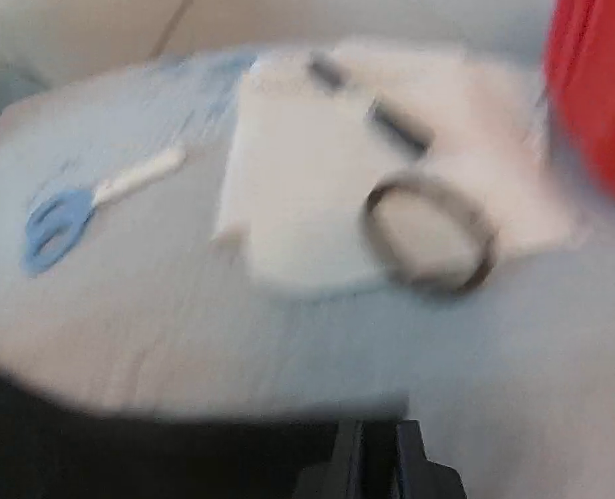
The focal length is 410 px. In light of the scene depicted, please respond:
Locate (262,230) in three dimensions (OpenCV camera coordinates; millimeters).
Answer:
(-22, -10, 202)

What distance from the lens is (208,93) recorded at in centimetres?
29.4

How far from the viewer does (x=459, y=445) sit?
131mm

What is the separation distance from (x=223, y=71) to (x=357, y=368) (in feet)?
0.88

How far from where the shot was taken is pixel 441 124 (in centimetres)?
23.6

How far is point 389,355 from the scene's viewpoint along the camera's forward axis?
15.7 centimetres

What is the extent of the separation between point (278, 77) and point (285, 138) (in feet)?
0.26

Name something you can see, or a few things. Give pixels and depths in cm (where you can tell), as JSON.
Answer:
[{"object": "garment", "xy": [122, 469], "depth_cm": 13.5}, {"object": "black band", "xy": [428, 244]}]

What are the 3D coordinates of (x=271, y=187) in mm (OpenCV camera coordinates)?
(-19, -33, 217)

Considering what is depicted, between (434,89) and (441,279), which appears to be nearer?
(441,279)

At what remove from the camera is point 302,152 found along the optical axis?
9.03 inches

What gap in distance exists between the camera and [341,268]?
0.18 metres

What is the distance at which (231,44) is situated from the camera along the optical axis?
0.47 m

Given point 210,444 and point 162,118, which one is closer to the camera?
point 210,444

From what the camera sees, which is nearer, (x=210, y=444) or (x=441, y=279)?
(x=210, y=444)

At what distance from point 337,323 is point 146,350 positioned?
8.7 centimetres

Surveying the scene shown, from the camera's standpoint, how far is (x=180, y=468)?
134 millimetres

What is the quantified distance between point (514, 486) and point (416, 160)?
17.0 centimetres
